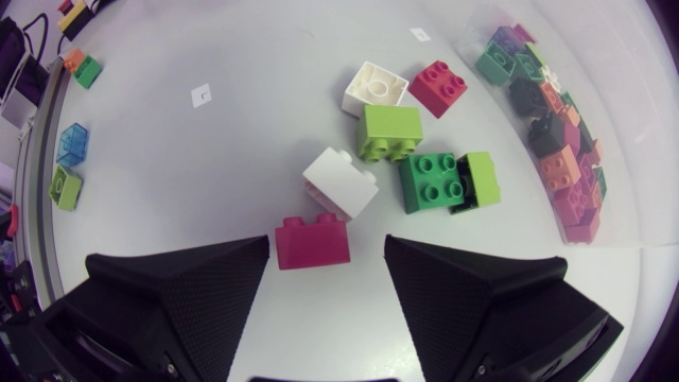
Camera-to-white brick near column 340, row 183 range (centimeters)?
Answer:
11.1 centimeters
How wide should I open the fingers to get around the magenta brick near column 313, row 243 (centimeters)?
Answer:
1.9 centimeters
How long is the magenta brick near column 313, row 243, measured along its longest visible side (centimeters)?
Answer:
3.1 centimeters
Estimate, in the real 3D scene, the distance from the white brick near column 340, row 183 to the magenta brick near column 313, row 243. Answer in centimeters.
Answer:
3.0 centimeters
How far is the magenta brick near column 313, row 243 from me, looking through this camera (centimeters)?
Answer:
10.2 centimeters
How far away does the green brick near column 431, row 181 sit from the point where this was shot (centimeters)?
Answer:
12.7 centimeters
